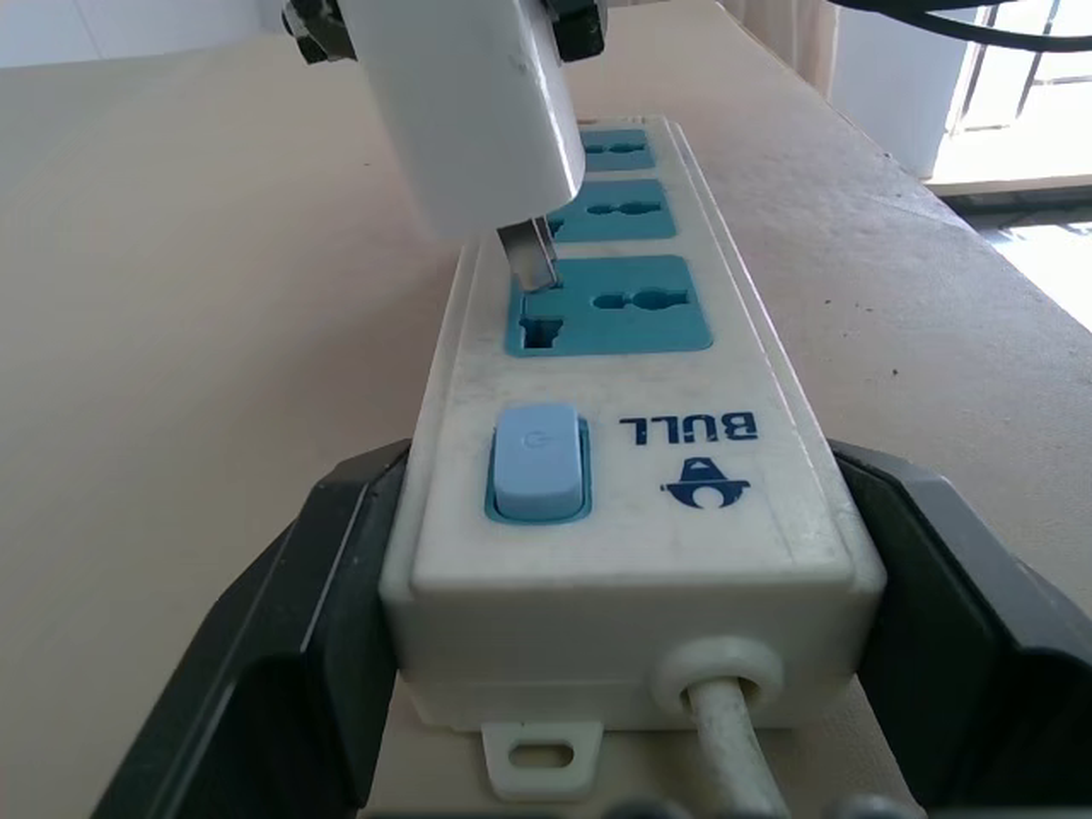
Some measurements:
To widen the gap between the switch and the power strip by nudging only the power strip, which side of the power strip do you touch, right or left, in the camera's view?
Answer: left
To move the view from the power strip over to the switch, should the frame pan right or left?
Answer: left
